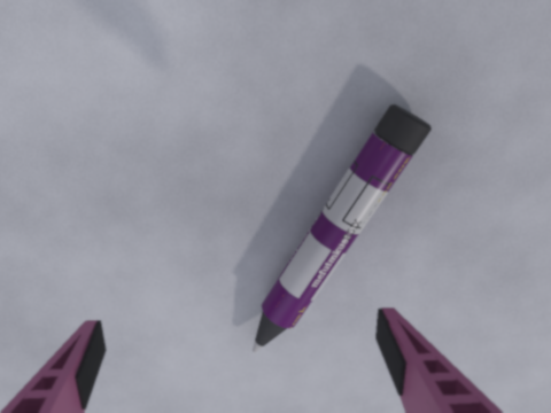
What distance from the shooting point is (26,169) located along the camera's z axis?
197mm

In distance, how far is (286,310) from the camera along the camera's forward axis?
0.696 ft

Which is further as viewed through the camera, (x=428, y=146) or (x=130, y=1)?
(x=428, y=146)

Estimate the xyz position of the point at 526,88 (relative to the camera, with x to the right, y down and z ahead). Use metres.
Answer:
(0.095, -0.045, 0.197)

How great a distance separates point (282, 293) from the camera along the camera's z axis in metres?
0.211

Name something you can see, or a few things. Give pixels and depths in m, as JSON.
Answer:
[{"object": "marker", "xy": [341, 220], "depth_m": 0.197}]

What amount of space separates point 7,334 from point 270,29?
18.2cm

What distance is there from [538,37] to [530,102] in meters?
0.024

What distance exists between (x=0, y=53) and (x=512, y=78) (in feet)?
0.624

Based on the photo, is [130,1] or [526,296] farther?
[526,296]

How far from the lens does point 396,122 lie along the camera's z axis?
0.184 meters

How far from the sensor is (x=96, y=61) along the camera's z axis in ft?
0.597

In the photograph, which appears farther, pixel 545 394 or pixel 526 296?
pixel 545 394

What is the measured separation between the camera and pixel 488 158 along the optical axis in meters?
0.208

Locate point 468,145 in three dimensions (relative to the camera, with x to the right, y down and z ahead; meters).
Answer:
(0.076, -0.024, 0.205)

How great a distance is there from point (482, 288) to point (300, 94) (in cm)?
12.3

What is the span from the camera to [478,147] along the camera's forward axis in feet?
0.676

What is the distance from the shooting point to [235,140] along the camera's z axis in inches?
7.80
